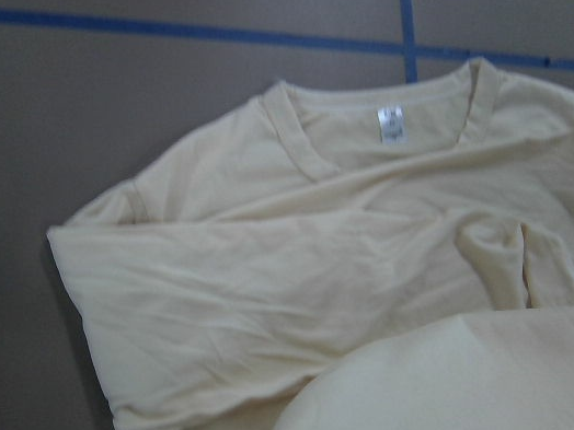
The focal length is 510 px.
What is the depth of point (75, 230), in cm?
32.8
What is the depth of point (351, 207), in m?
0.373
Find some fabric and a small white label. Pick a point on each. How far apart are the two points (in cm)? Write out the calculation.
Fabric: pixel (288, 243), depth ≈ 36.1 cm
Small white label: pixel (390, 116), depth ≈ 39.0 cm
Gap in the image plane ≈ 12.7 cm
Depth gap = 39.0 - 36.1 = 2.9 cm
Distance = sqrt(gap in the image plane^2 + depth gap^2) = sqrt(12.7^2 + 2.9^2) = 13.0 cm
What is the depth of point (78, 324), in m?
0.335
